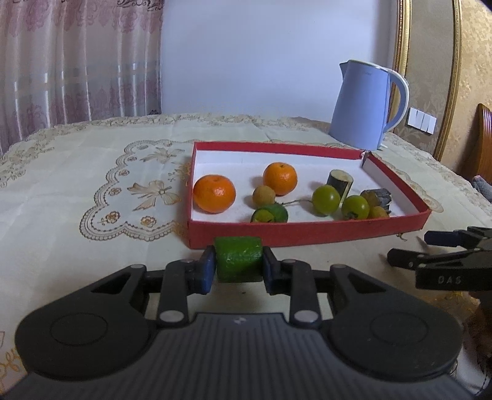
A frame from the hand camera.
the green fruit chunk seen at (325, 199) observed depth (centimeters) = 25
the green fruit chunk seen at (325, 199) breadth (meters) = 0.03
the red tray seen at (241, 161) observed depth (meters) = 0.36
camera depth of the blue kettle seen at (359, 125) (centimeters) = 51
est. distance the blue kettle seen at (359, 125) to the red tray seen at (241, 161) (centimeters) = 36
